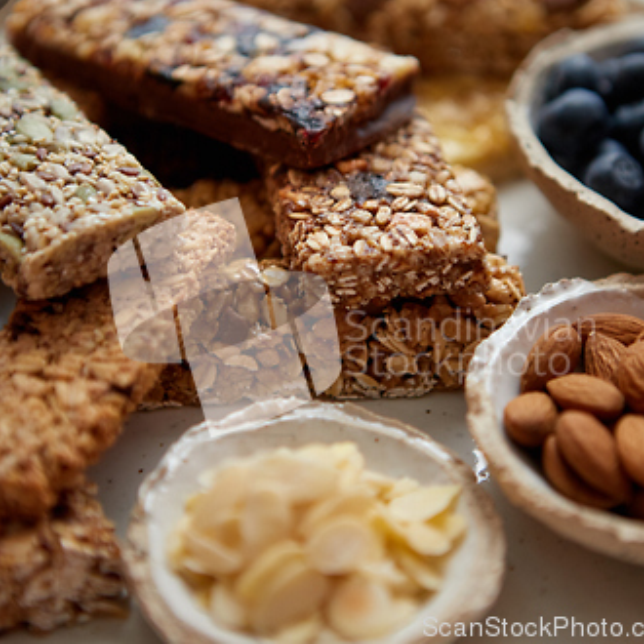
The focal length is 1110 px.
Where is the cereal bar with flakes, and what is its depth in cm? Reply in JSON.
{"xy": [393, 342], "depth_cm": 25.2}
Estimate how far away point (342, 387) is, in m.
0.26
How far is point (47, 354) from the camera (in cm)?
22.6
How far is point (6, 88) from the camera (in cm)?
26.3
